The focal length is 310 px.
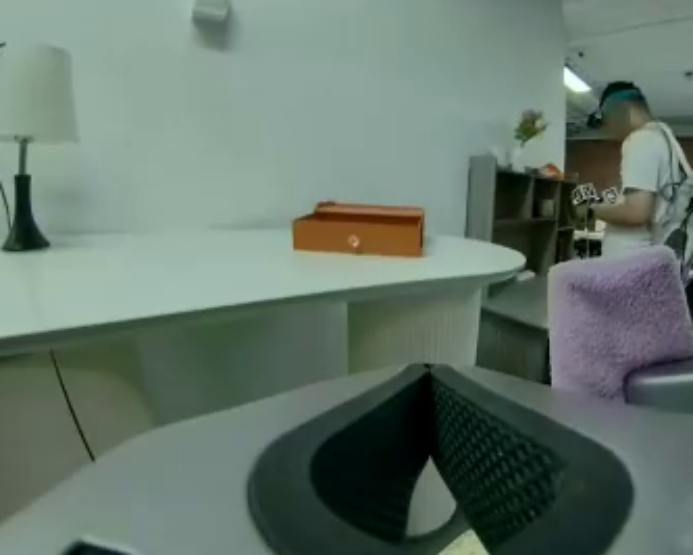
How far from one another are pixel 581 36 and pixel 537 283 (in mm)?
2568

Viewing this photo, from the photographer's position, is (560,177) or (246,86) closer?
(246,86)

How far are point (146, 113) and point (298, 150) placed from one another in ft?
1.316

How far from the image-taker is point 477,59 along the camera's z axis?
3.389ft

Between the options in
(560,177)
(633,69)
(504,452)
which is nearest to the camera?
(504,452)

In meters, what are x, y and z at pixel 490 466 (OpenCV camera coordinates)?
(0.034, 0.050, 0.072)

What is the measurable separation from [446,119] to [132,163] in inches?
40.14

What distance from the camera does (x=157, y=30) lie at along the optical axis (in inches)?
23.56

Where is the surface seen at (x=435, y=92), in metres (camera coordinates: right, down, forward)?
(0.308, -0.679, 0.993)

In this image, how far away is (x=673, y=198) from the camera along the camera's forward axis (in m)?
0.743

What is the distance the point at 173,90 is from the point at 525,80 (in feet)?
5.012

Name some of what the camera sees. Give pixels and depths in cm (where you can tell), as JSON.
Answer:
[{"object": "lamp", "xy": [26, 129]}, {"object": "orange box", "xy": [358, 229], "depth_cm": 55.9}]

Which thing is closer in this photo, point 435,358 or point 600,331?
point 600,331

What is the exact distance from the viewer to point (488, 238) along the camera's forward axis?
1.157 meters

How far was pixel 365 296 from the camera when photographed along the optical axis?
1.396 feet

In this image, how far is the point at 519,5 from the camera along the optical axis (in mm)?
1059

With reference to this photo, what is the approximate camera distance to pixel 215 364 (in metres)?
0.906

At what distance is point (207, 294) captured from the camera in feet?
1.222
